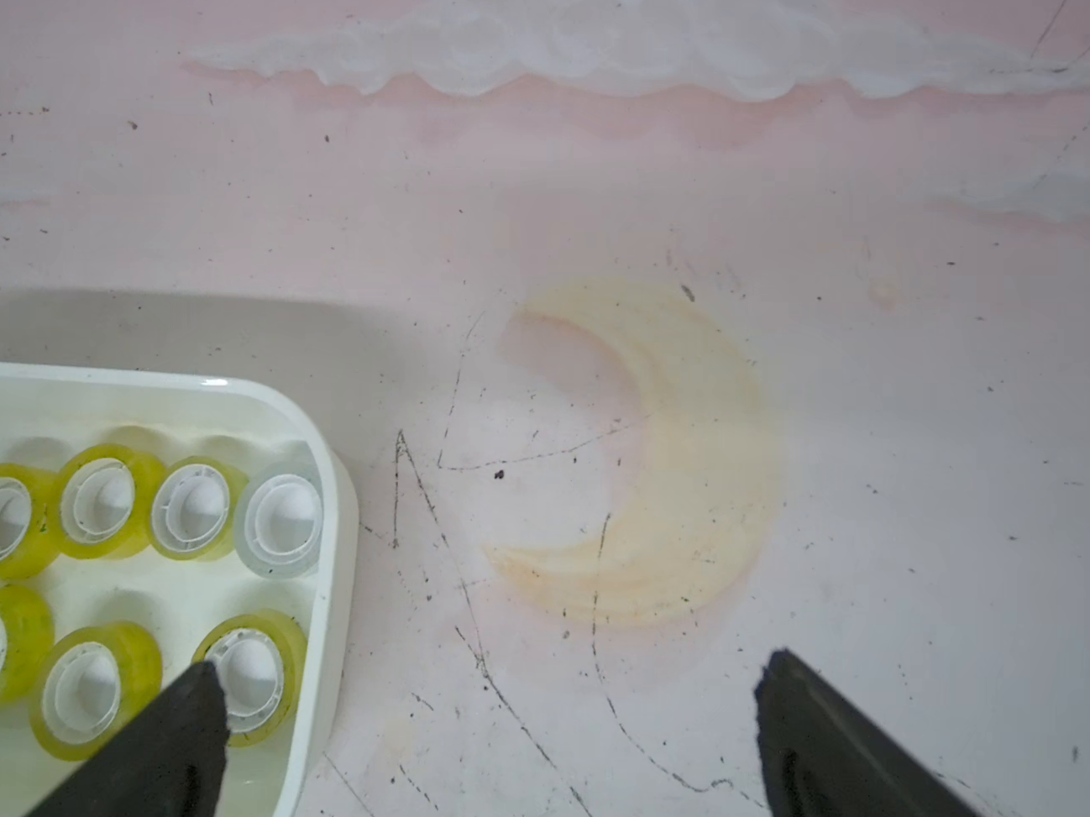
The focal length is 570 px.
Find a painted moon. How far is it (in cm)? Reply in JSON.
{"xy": [680, 542], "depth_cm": 24.8}
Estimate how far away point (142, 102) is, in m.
0.34
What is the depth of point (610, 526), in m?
0.25
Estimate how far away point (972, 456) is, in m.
0.25
